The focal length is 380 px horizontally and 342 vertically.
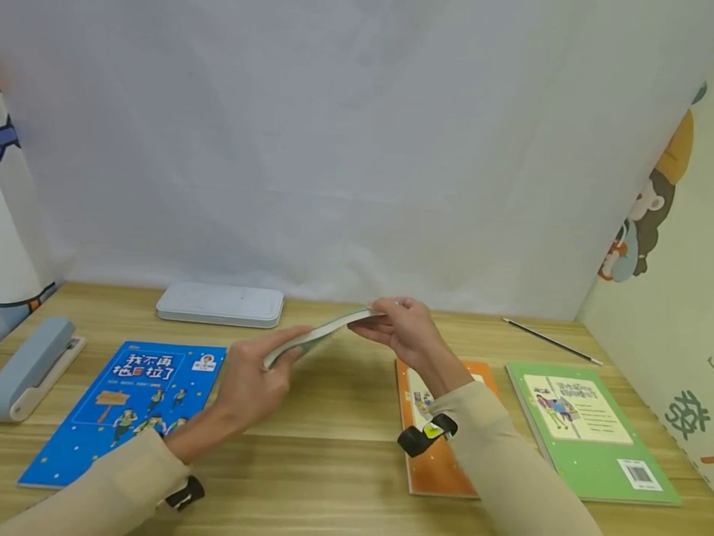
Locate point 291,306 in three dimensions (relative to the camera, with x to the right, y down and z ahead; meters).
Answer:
(-0.122, 0.080, 0.710)

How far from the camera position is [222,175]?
2.034 ft

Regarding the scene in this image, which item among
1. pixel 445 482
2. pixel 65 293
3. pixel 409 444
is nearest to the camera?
pixel 409 444

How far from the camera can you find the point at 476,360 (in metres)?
0.641

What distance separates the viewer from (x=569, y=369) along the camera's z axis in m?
0.645

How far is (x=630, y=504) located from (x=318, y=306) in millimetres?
537

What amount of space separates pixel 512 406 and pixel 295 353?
1.194 ft

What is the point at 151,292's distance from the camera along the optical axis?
0.679 meters

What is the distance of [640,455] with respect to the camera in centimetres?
51.5

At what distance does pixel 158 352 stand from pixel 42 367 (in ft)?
0.444

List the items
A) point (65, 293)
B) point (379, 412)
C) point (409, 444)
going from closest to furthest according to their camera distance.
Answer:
point (409, 444) < point (379, 412) < point (65, 293)

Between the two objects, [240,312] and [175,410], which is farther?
[240,312]

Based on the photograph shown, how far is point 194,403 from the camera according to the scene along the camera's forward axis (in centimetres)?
50.0

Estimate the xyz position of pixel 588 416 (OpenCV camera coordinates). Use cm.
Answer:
(34.0, 24.3, 55.8)

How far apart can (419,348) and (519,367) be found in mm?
290

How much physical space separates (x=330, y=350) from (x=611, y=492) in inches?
16.50

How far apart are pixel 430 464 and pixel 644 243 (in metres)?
0.533

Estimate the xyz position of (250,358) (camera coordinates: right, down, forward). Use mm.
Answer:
(-102, 96, 361)

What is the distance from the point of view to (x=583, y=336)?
73.3 centimetres

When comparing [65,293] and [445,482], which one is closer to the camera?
[445,482]

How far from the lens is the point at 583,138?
606 mm

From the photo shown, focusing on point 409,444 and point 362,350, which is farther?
point 362,350

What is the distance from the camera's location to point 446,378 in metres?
0.414
